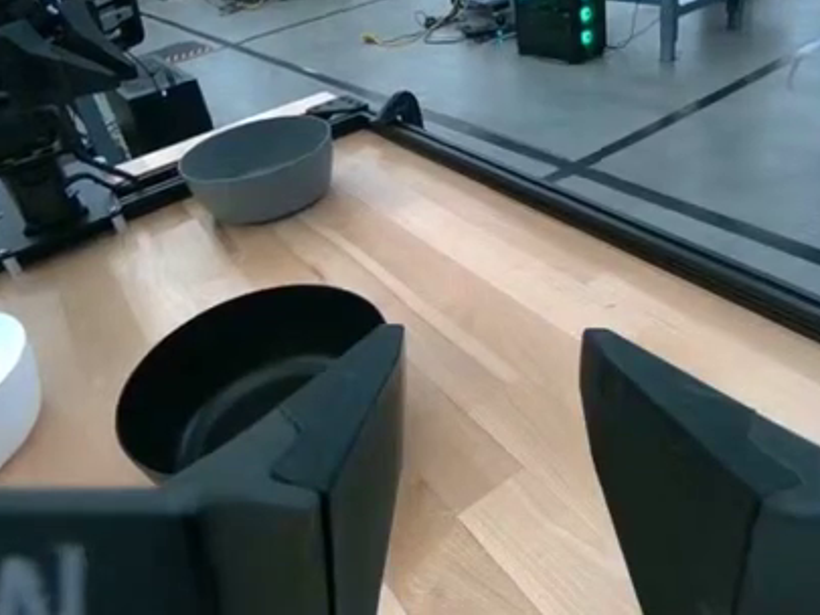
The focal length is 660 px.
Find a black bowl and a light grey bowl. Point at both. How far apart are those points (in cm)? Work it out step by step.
Black bowl: pixel (243, 355), depth ≈ 44.2 cm
Light grey bowl: pixel (284, 183), depth ≈ 63.1 cm
Offset in the image plane ≈ 13.8 cm
Depth offset = 63.1 - 44.2 = 18.9 cm
Distance = √(offset in the image plane² + depth offset²) = √(13.8² + 18.9²) = 23.4 cm
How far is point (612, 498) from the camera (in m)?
0.10
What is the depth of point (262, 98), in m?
3.76
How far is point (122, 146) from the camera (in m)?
2.54
